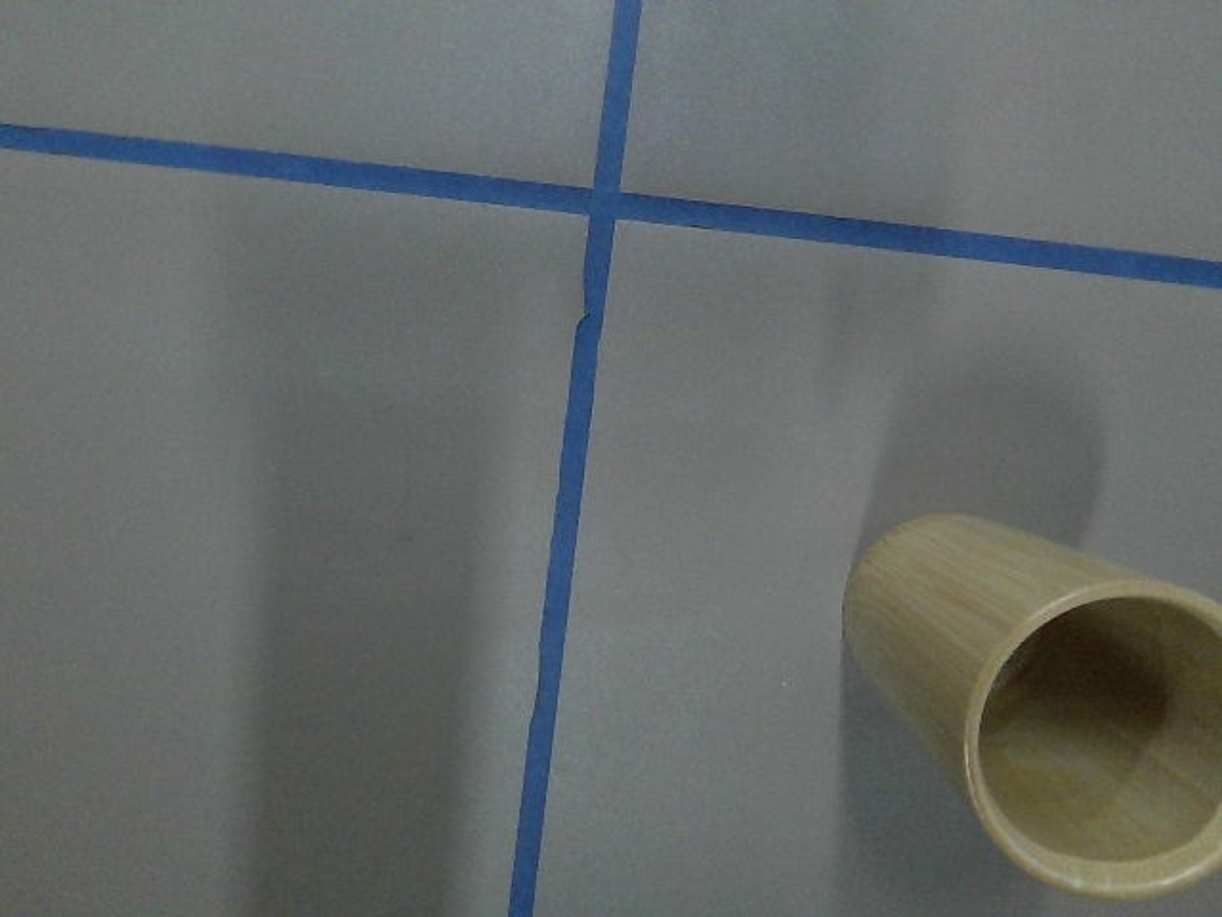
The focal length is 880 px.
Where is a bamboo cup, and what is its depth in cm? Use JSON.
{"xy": [1054, 673], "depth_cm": 32.2}
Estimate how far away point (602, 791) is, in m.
0.359
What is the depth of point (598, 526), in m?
0.350
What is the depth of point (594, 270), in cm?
34.1
